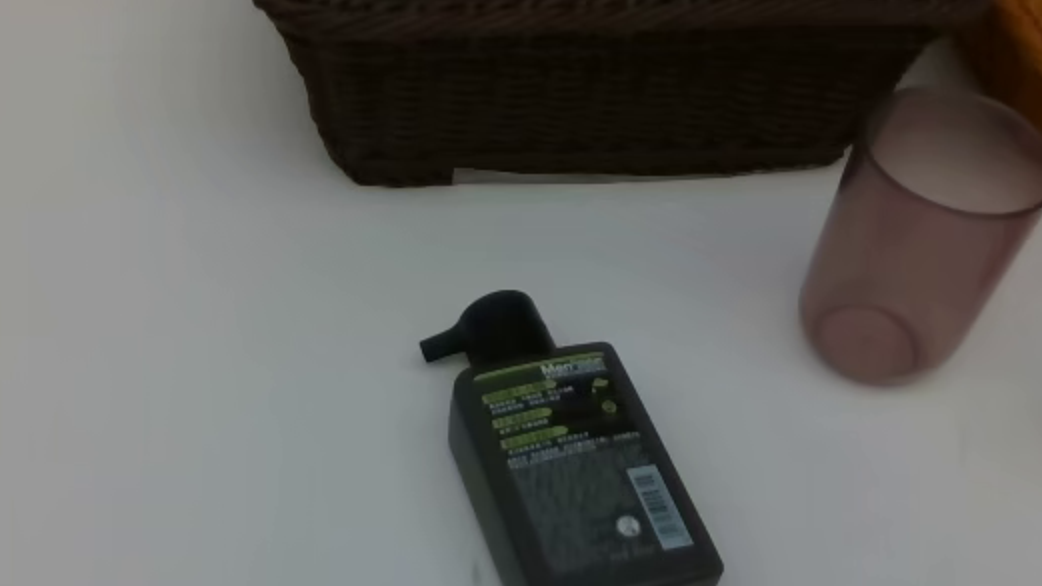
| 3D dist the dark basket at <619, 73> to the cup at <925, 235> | 14.1 centimetres |
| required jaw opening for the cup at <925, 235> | 6.5 centimetres |
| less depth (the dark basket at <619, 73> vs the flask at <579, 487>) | The flask |
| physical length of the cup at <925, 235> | 11.3 centimetres |
